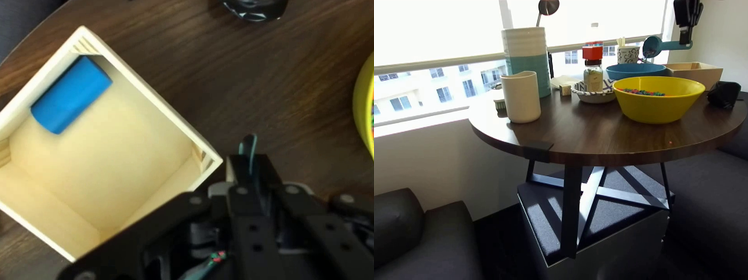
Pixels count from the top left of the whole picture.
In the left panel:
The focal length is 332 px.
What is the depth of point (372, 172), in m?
0.333
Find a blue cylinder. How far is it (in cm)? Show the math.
Position in the image: (71, 93)
Edge pixels: (40, 124), (98, 66)
Apparent size = sqrt((98 - 40)**2 + (124 - 66)**2) = 82 px
True size ~ 7.0 cm
Distance from the camera = focal length * true size / apparent size = 332 * 7.0 / 82 = 28.3 cm
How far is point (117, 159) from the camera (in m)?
0.308
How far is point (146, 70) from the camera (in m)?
0.290
